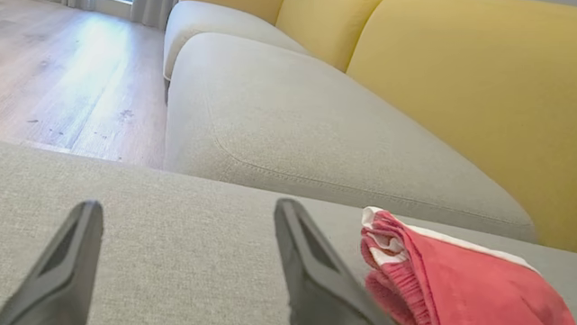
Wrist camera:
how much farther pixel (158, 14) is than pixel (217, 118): 272.8 cm
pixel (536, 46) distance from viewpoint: 97.4 cm
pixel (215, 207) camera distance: 36.7 cm
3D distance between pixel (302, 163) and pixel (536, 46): 59.8 cm
